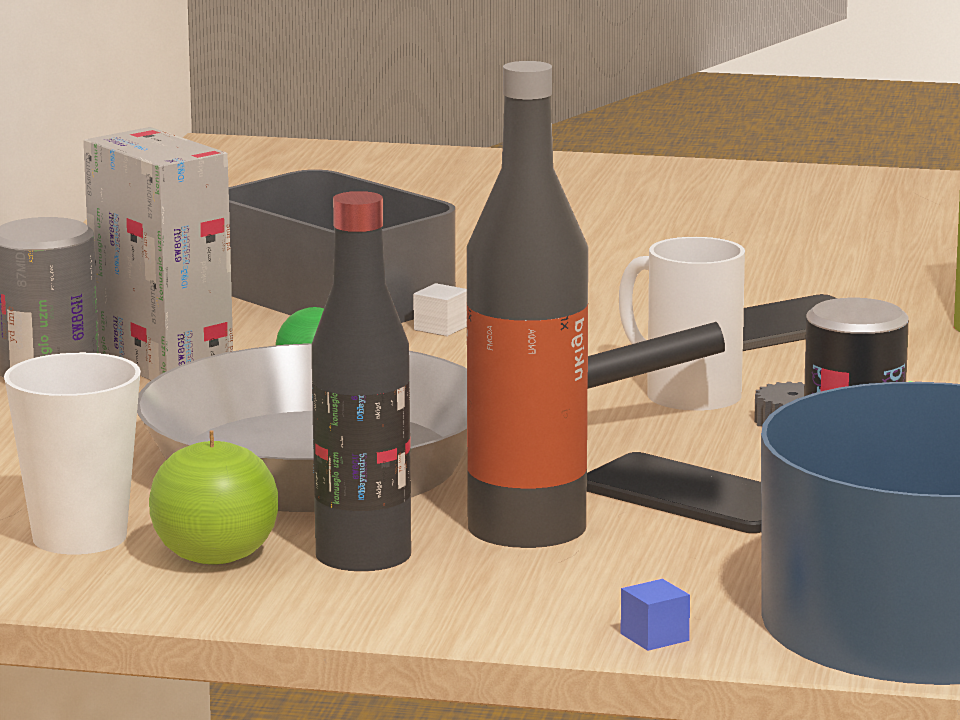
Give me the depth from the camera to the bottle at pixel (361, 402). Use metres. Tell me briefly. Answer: Depth: 1.98 metres.
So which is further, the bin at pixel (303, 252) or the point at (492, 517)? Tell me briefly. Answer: The bin at pixel (303, 252) is the more distant one.
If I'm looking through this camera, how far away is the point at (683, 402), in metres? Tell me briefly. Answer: Somewhere near 2.30 metres.
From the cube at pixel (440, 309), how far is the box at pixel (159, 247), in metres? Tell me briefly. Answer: Best guess: 0.25 metres.
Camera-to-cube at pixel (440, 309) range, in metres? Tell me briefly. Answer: Close to 2.46 metres.
